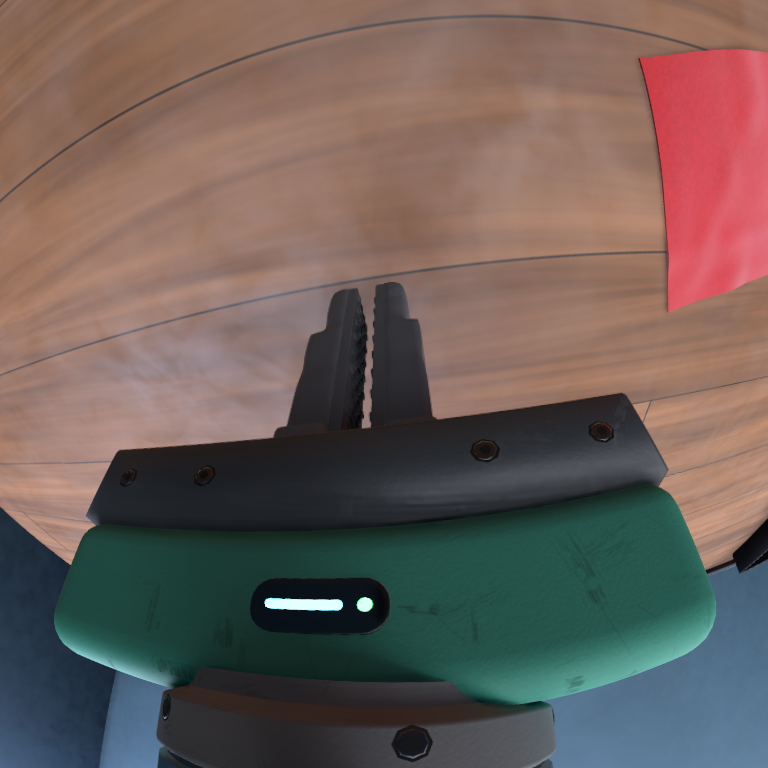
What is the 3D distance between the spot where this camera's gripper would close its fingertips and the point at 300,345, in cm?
6.2

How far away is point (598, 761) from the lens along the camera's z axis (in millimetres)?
624

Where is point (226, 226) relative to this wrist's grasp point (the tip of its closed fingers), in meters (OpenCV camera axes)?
(-0.066, -0.041, 0.005)

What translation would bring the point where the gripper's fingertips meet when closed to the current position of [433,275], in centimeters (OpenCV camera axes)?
(2.8, -2.0, 2.2)

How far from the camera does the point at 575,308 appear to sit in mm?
181

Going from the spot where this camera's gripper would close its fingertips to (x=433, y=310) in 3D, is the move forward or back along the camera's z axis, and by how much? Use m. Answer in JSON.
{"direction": "forward", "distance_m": 0.034}

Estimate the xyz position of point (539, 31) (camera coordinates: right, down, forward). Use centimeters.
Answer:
(6.1, -13.8, 9.8)

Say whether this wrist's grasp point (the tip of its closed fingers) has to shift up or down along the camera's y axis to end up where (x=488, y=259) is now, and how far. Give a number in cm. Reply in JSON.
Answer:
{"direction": "up", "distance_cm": 2.7}

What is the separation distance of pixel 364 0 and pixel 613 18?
4.02 inches

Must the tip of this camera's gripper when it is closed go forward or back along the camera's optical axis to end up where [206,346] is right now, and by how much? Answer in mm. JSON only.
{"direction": "forward", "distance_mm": 47}

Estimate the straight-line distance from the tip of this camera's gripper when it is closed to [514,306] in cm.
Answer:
7.7

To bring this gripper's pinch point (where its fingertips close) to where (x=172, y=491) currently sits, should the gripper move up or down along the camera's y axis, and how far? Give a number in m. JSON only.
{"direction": "down", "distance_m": 0.050}

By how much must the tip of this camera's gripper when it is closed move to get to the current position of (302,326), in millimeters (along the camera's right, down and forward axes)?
(-36, 1, 40)

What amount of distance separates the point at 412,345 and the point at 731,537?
2.409 feet

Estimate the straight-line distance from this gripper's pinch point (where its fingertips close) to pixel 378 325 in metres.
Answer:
0.033

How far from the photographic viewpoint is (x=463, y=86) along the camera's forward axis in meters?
0.117

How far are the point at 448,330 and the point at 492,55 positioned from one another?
0.429ft

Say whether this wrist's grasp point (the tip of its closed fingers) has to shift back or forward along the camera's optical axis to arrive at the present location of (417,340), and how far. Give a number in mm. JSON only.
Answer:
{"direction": "back", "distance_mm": 41}

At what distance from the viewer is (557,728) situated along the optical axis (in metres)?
0.754

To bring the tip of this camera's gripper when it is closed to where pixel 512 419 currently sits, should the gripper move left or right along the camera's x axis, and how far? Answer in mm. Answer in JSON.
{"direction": "right", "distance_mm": 27}
